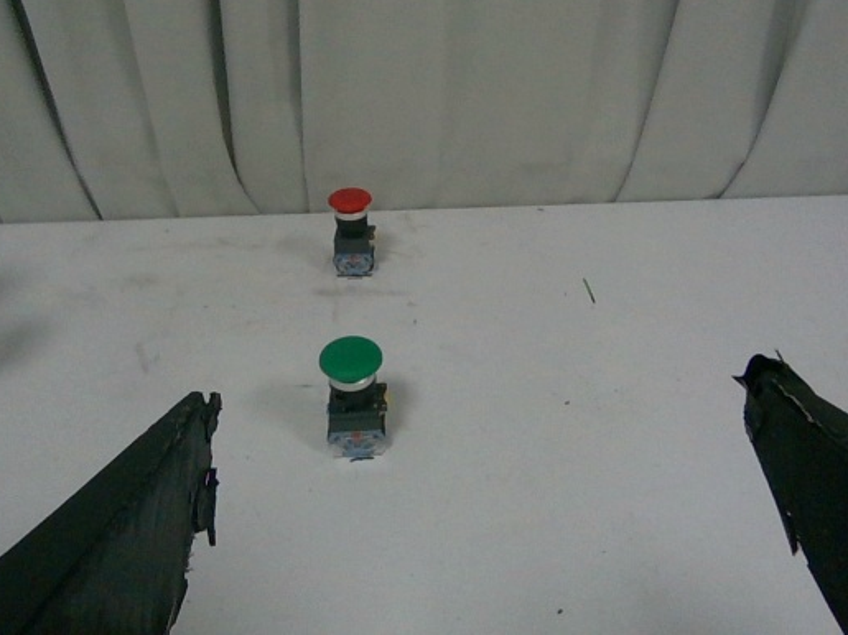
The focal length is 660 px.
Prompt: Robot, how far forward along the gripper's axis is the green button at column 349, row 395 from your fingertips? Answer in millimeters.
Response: About 221 millimeters along the axis.

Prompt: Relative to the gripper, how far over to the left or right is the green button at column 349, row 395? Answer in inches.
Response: It's 1.6 inches to the left.

